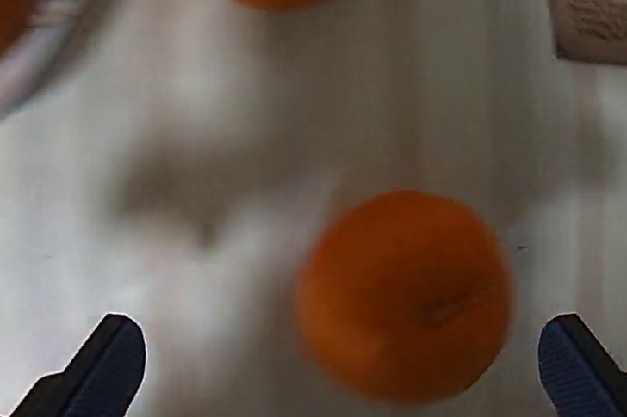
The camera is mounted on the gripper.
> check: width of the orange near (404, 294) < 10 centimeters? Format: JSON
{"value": true}
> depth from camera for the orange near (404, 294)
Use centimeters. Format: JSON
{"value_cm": 12.7}
